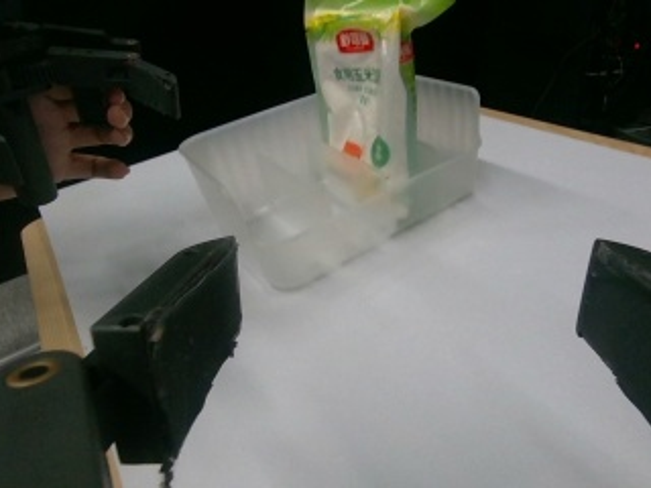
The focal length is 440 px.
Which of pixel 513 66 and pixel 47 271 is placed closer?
pixel 47 271

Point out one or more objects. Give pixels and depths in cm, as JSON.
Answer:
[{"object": "upright bag", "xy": [363, 92], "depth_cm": 36.4}, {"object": "container", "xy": [271, 192], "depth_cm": 43.3}]

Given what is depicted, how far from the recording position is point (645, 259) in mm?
78

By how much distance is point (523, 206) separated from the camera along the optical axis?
377mm

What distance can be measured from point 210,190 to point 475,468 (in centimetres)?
25.9

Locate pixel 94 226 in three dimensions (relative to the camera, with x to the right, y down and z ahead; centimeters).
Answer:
(-23.9, -1.8, 48.3)

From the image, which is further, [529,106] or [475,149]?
[529,106]

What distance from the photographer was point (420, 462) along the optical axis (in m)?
0.22

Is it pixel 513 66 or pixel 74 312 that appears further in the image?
pixel 513 66

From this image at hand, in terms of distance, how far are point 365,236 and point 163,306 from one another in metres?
0.28

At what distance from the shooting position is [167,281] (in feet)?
0.26

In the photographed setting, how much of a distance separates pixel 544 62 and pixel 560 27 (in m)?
0.12

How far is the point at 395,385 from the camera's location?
0.26 metres

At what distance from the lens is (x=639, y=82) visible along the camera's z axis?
5.621ft

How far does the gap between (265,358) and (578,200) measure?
0.968 ft

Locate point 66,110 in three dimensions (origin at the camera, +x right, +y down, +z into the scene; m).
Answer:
(-0.172, -0.089, 0.310)

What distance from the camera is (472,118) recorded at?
0.38m

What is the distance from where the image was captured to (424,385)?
0.825ft
